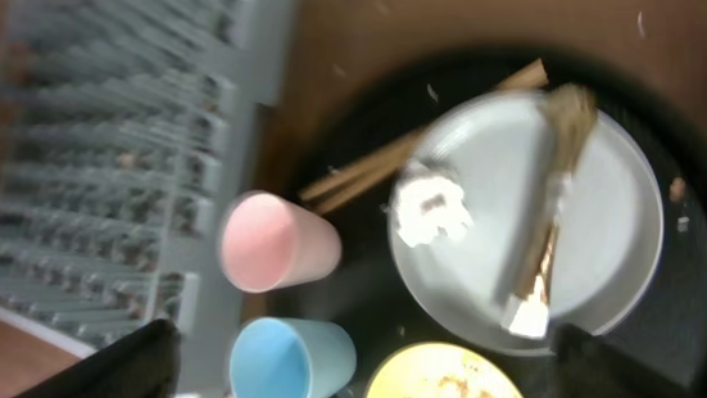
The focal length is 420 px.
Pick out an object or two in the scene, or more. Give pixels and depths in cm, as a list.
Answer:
- wad [429,211]: 34.7 cm

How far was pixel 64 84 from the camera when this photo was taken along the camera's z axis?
614 millimetres

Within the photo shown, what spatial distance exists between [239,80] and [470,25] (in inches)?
9.43

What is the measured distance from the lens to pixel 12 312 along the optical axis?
2.000ft

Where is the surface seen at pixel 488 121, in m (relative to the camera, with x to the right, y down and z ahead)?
(0.110, -0.063, 0.335)

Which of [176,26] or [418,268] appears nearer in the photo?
[418,268]

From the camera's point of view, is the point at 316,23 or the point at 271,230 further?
the point at 316,23

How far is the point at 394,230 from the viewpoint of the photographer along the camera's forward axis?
1.138 feet

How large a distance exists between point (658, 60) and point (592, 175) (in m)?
0.097

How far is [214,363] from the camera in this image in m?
0.416

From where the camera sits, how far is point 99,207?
573 millimetres

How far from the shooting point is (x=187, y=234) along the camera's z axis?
1.276 feet

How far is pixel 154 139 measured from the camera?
1.743 ft

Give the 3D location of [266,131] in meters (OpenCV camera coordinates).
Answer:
(-0.099, -0.077, 0.475)

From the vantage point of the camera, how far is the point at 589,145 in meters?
0.296

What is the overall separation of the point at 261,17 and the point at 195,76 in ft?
0.381

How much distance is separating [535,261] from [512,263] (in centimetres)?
3.4

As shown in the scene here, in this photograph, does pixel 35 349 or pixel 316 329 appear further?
pixel 35 349
